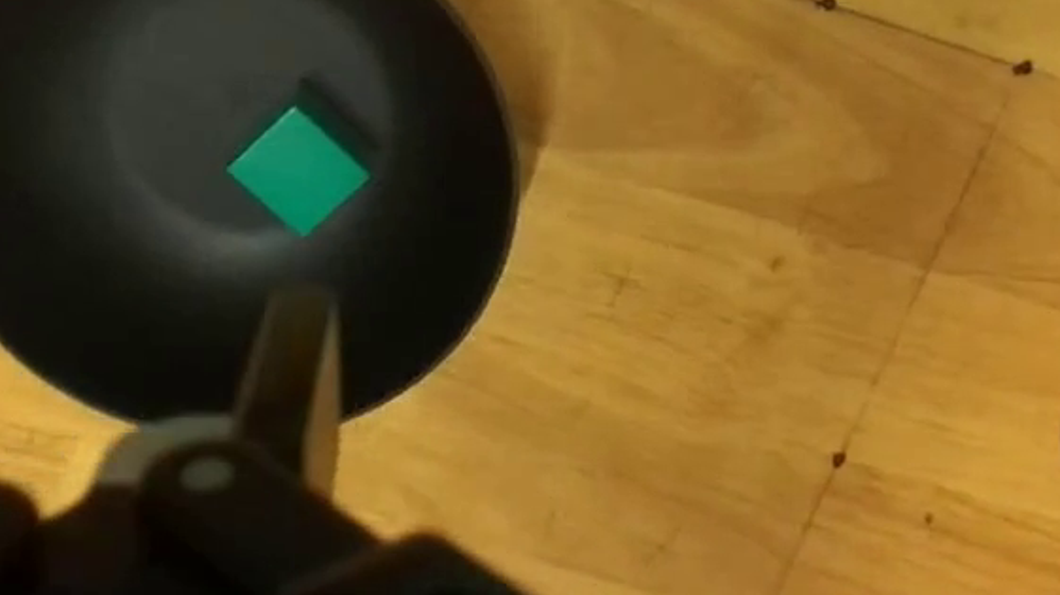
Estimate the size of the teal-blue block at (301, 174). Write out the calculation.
Physical size ≈ 3.3 cm
Opposite edges: (261, 134), (335, 209)
Apparent size = √((335 − 261)² + (209 − 134)²) = 105 px
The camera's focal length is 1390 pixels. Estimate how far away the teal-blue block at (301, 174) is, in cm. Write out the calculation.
Depth = focal length × physical size / apparent size = 1390 × 3.3 / 105 = 43.7 cm
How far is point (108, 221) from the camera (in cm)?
45.5
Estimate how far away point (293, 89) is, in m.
0.448
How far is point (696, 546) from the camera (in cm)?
51.0
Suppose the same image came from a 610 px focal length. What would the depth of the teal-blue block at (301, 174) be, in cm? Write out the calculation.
Depth = focal length × physical size / apparent size = 610 × 3.3 / 105 = 19.2 cm
